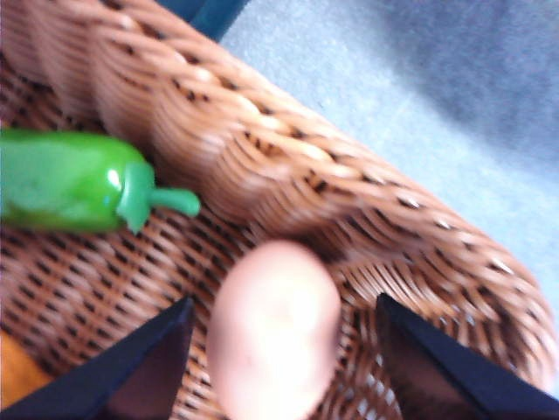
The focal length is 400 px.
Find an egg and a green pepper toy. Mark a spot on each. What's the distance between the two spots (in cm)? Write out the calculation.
Egg: at (273, 331), depth ≈ 11.6 cm
Green pepper toy: at (73, 180), depth ≈ 11.3 cm
Offset across the image ≈ 7.1 cm
Depth offset = 11.6 - 11.3 = 0.3 cm
Total distance = sqrt(offset across the image^2 + depth offset^2) = sqrt(7.1^2 + 0.3^2) = 7.1 cm
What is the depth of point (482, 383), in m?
0.076
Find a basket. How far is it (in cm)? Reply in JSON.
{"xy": [263, 158], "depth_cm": 11.1}
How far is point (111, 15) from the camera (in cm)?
9.7
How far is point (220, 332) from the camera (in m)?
0.123
